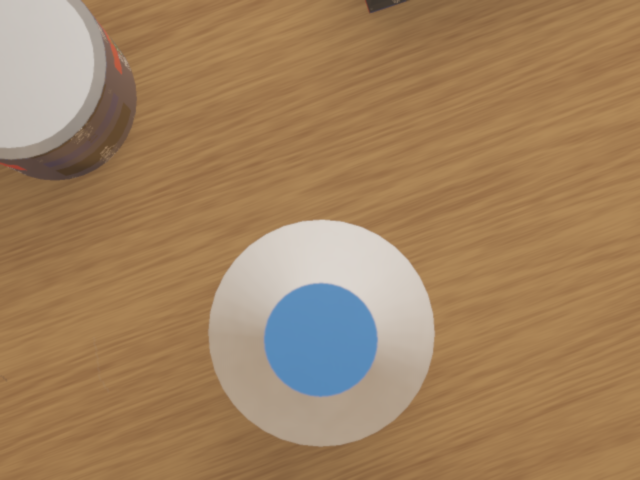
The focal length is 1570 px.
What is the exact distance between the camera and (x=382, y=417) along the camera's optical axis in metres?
0.518

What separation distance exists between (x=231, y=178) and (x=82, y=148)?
9.1 centimetres

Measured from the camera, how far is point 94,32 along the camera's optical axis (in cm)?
61.1

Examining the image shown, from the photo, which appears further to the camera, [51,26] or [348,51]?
[348,51]

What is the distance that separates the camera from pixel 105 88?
0.618 meters

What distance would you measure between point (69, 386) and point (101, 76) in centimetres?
16.8

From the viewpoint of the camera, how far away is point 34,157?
2.016 ft

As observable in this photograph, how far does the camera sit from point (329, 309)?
0.413 meters

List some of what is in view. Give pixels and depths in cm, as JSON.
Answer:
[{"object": "bottle", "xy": [321, 333], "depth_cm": 41.3}]

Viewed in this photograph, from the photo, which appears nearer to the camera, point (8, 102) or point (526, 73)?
point (8, 102)

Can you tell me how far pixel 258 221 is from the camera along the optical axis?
0.715 m

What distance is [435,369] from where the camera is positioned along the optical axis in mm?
712

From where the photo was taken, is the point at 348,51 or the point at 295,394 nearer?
the point at 295,394

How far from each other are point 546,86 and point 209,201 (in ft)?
0.534

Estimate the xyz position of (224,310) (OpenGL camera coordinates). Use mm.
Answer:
(-31, -23, -516)

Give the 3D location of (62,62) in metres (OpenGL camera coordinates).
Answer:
(-0.100, 0.069, -0.608)

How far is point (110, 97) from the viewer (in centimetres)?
63.5

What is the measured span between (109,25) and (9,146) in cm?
13.1
